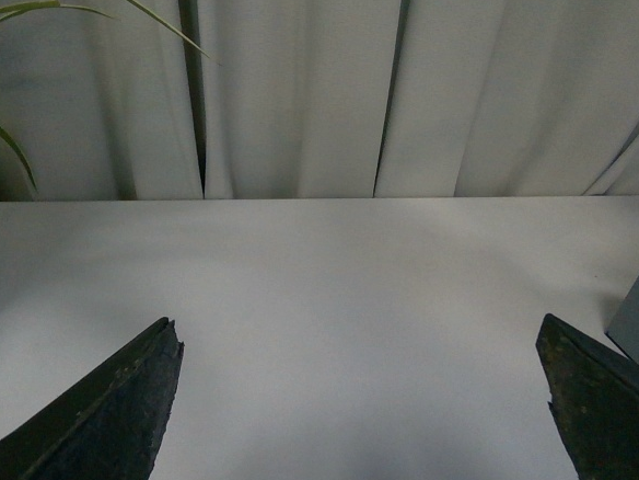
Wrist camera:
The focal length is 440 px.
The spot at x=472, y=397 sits 310 millimetres from the camera.
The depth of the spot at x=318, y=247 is 464 millimetres.
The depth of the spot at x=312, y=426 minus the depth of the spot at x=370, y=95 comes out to -187 millimetres.
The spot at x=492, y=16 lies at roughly 426 millimetres from the camera.
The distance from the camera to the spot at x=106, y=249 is 437 millimetres.
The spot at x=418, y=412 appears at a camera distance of 297 millimetres.
